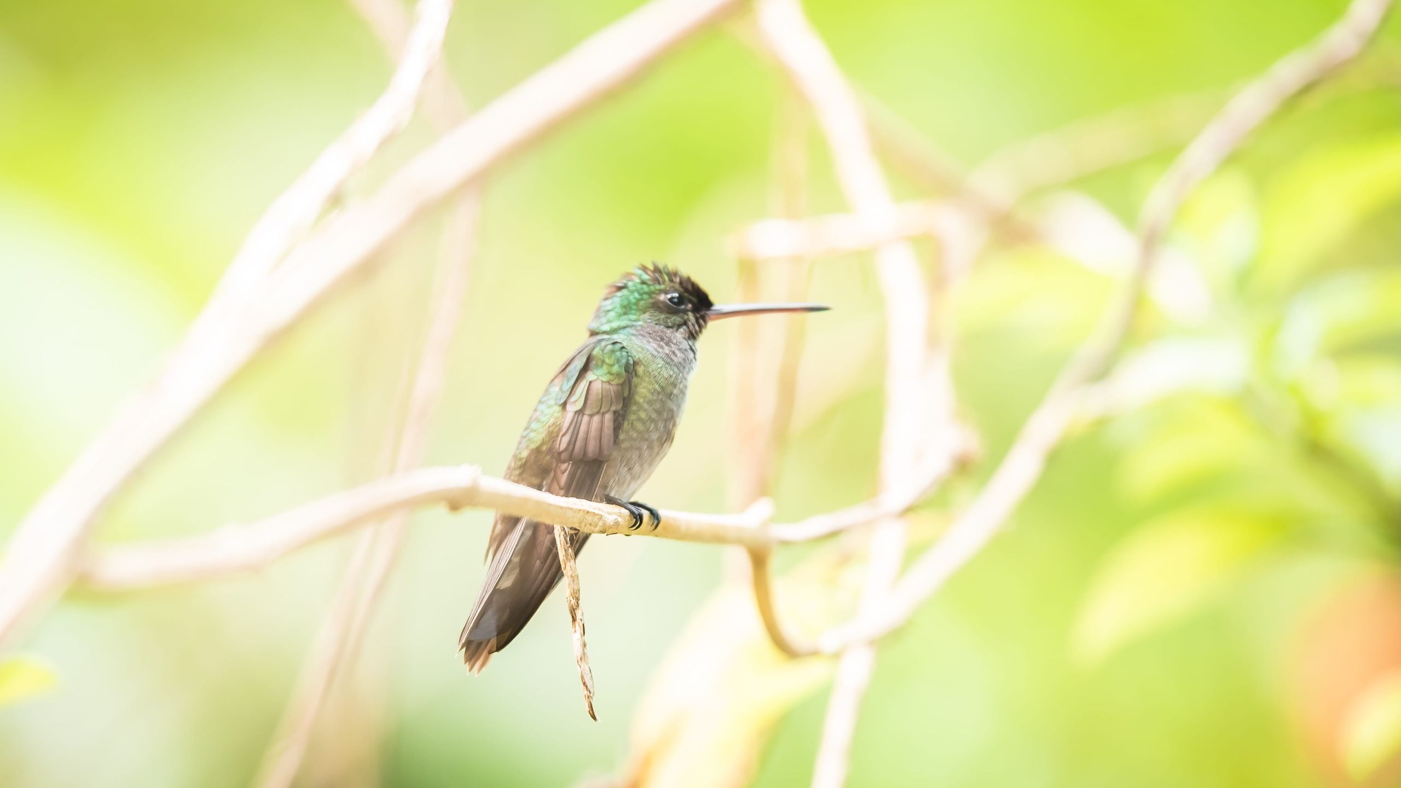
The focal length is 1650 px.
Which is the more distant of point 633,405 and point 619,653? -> The more distant is point 619,653.
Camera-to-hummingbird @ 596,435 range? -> It's about 25.0 centimetres away.
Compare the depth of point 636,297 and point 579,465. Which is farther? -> Point 636,297 is deeper.
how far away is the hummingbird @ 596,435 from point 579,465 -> The distance is about 0.7 centimetres.
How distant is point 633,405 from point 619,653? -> Close to 12.7 centimetres.
